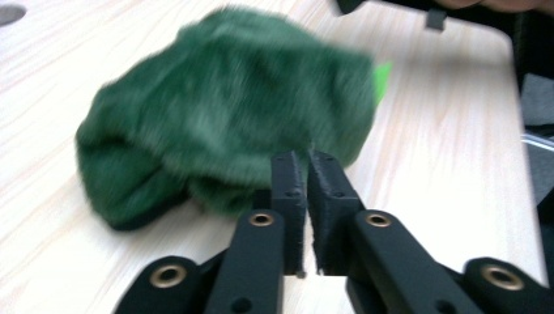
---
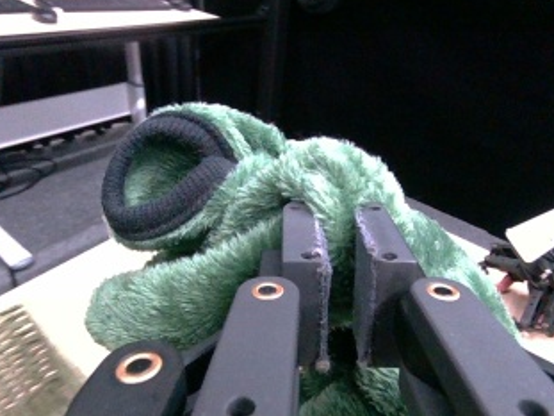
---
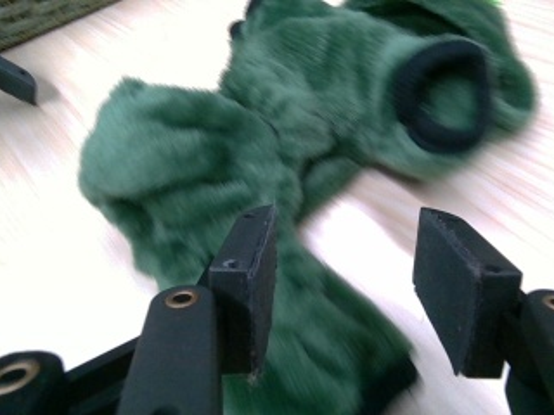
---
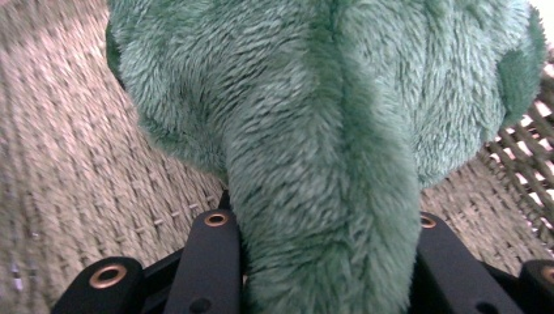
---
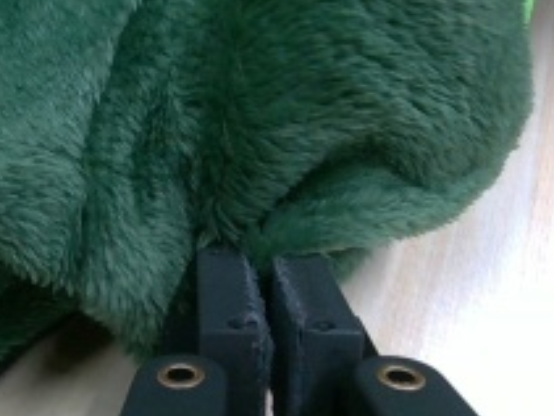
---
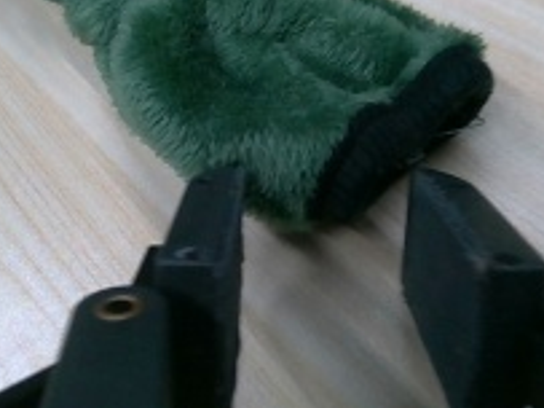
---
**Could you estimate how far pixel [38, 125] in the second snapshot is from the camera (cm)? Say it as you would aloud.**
One hundred sixty-one centimetres.

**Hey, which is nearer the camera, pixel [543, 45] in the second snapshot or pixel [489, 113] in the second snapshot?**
Pixel [543, 45] in the second snapshot.

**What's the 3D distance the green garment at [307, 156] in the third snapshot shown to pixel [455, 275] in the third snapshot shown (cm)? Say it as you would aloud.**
Ten centimetres.

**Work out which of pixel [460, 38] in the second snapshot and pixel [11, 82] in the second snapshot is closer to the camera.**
Pixel [460, 38] in the second snapshot.

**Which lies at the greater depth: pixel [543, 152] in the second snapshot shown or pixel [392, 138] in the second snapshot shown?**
Pixel [392, 138] in the second snapshot shown.

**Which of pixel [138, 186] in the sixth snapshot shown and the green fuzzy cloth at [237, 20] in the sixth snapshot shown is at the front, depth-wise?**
The green fuzzy cloth at [237, 20] in the sixth snapshot shown.

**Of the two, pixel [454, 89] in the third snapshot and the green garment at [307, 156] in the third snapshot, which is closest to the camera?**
Pixel [454, 89] in the third snapshot.

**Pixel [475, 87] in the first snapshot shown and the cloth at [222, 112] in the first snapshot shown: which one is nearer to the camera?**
The cloth at [222, 112] in the first snapshot shown.

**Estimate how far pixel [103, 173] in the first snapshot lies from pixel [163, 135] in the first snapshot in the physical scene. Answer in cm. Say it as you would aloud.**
Four centimetres.

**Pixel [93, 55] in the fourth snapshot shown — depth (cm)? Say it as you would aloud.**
Nineteen centimetres.

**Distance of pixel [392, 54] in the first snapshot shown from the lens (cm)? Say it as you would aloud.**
Thirty centimetres.

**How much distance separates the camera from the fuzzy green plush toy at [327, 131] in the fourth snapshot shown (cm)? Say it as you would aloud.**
Six centimetres.

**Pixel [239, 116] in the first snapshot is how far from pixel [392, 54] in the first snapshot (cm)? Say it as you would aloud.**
Twenty-two centimetres.

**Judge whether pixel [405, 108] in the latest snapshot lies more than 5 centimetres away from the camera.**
Yes.

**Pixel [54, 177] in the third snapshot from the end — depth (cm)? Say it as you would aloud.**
Seventeen centimetres.

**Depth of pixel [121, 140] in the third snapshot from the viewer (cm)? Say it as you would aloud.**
Fifteen centimetres.

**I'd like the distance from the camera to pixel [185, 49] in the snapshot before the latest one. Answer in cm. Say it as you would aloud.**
Ten centimetres.

